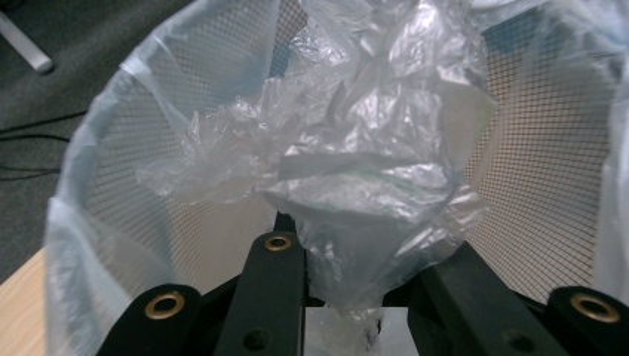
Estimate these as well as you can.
Estimate how far from the lens point [9, 241] is. Report lengths in inches. Digits only. Answer: 41.5
Estimate how far from the lens point [327, 264] is. Report lengths in inches. Digits only. Answer: 3.0
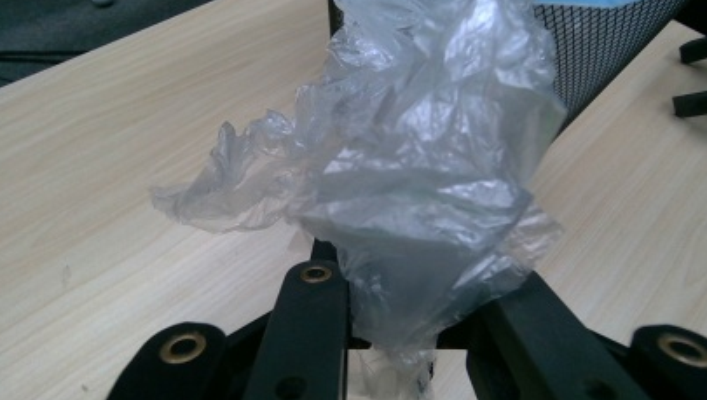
Estimate how far from the lens point [123, 145] is. Report lengths in inches. Digits only. Answer: 13.1
Estimate how far from the lens point [398, 283] is. Report lengths in inches. Digits only. Answer: 2.9
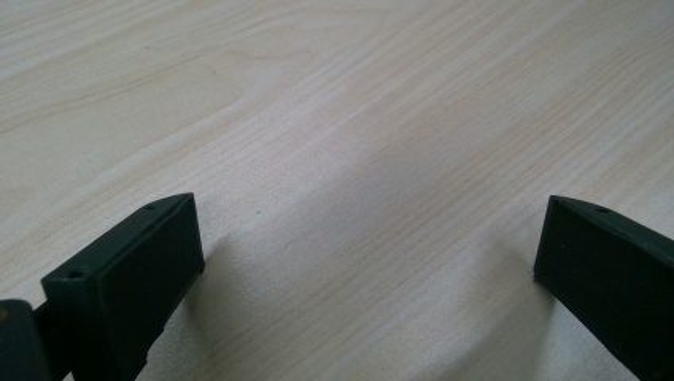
Estimate how far from the lens point [608, 84] is. Report lengths in inches. Digits only. Answer: 4.9
Estimate how far from the lens point [11, 210] is. Report lengths in inches. Digits only. Answer: 4.1
